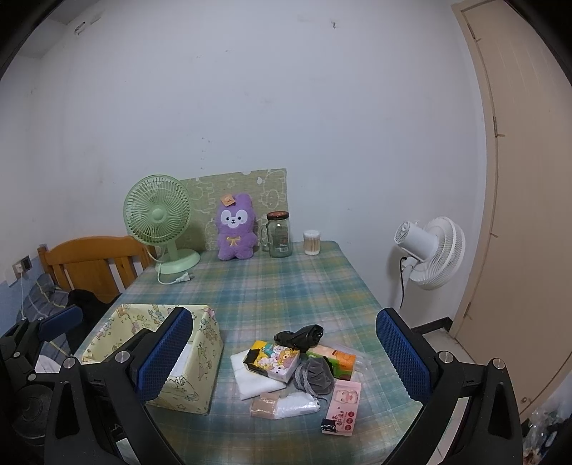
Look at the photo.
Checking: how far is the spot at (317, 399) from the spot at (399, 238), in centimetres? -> That's roughly 63.7 centimetres.
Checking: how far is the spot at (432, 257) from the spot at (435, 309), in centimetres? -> That's roughly 65.0 centimetres.
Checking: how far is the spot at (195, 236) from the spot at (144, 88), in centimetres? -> That's roughly 65.4 centimetres.
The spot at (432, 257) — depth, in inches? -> Estimated at 26.2 inches.
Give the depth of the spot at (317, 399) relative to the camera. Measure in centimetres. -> Roughly 25.7 centimetres from the viewpoint.
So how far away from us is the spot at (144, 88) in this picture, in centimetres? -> 55.7 centimetres.
